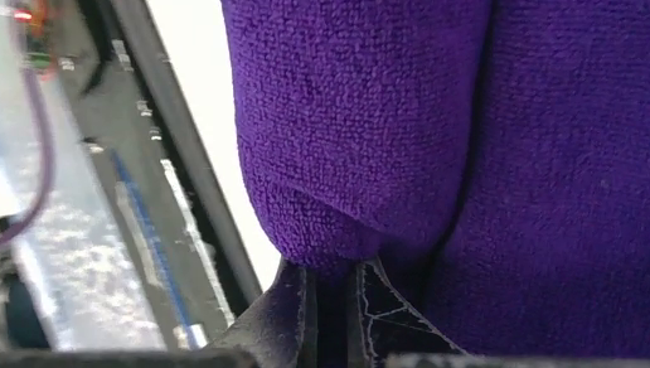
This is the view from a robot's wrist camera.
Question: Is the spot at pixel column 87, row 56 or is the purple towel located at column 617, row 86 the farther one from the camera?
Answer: The spot at pixel column 87, row 56 lies farther out.

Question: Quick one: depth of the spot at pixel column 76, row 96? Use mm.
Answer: Estimated at 356mm.

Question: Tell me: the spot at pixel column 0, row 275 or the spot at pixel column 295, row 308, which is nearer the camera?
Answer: Going with the spot at pixel column 295, row 308.

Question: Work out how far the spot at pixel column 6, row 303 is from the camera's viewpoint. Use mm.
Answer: It's roughly 855mm from the lens.

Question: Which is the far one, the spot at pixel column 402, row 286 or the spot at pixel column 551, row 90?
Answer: The spot at pixel column 402, row 286 is the more distant one.

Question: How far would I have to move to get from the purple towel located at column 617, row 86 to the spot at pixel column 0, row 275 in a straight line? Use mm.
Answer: 958mm or so.

